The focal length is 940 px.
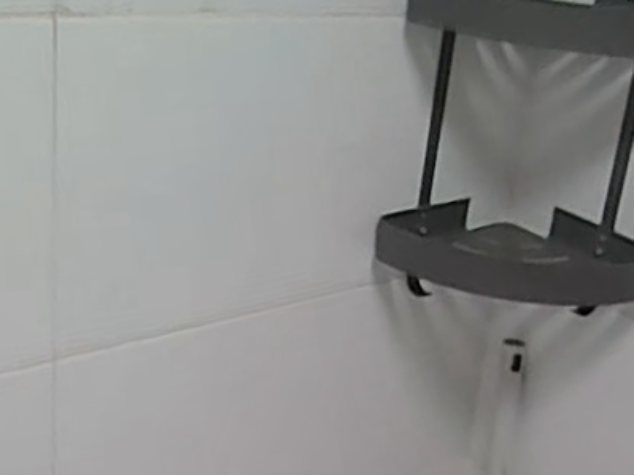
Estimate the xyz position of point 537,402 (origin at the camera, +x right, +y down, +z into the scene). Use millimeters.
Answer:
(273, 205, 1160)

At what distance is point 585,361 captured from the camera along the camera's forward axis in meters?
1.098

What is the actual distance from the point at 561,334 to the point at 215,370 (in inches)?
16.25

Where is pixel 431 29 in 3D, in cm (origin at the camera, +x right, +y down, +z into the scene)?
(11.9, -21.7, 96.9)

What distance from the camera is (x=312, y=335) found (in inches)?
42.43

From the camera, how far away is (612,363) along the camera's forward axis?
3.511 ft

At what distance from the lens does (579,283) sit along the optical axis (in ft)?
3.537

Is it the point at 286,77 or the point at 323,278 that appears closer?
the point at 286,77

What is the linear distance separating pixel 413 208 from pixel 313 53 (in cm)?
22.2

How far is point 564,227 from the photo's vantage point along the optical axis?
1084 millimetres

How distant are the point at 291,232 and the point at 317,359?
0.173 metres

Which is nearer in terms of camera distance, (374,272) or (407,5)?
(407,5)

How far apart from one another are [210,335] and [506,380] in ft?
1.309

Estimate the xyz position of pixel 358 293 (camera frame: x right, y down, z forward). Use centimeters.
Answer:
(4.8, 6.4, 108.0)

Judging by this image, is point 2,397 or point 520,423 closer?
point 2,397

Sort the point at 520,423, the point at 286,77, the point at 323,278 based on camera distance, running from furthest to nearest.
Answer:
1. the point at 520,423
2. the point at 323,278
3. the point at 286,77

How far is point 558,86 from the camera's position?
1.060 meters

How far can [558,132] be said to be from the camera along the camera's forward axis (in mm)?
1072

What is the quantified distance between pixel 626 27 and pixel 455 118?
210 mm

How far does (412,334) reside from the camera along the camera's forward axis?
112.9 cm

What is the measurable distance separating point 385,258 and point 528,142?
0.235 metres

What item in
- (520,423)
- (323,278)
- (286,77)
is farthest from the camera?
(520,423)

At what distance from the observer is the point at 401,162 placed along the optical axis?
1029mm
